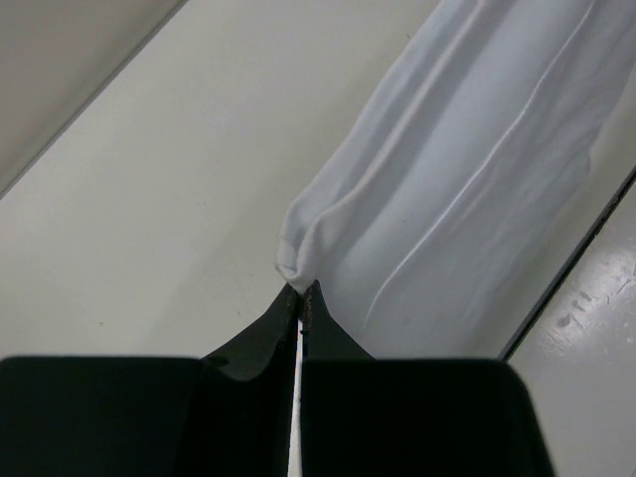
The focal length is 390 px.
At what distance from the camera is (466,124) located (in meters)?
0.197

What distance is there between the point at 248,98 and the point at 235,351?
1.806 ft

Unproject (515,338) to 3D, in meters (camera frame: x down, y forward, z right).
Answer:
(0.109, 0.438, 0.223)

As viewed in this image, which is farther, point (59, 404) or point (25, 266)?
point (25, 266)

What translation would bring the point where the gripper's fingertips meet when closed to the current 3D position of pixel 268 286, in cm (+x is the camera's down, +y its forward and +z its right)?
(4.0, 34.7, -5.6)

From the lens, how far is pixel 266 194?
528 millimetres

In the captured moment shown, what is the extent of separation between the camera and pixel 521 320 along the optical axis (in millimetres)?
441

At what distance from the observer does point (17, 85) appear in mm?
544

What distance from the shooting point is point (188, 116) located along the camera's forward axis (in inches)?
22.88

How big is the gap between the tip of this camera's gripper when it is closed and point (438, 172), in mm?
97

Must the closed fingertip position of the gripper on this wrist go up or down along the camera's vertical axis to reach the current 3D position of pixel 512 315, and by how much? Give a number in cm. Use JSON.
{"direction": "down", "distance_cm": 6.7}

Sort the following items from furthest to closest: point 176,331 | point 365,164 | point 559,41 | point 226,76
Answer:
1. point 226,76
2. point 176,331
3. point 559,41
4. point 365,164

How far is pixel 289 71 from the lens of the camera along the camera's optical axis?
57.3 cm

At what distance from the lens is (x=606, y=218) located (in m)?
0.459

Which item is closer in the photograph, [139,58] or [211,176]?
[211,176]

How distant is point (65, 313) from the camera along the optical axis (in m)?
0.531

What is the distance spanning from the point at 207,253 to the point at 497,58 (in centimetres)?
41.7

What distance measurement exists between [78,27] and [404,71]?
1.933ft

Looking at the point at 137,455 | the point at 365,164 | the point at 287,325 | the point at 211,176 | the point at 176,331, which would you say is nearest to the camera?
the point at 137,455

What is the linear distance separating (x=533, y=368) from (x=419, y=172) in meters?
0.343

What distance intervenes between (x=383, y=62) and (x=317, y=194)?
18.40 inches

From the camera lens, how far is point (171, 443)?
0.098 feet

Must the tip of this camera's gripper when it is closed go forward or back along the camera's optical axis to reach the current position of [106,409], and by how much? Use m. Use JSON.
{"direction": "back", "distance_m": 0.118}

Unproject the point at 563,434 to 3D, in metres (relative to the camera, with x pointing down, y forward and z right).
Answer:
(0.201, 0.403, 0.257)

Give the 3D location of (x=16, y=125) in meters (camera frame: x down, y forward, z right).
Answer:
(-0.174, 0.575, -0.449)

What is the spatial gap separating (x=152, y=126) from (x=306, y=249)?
53.4 centimetres
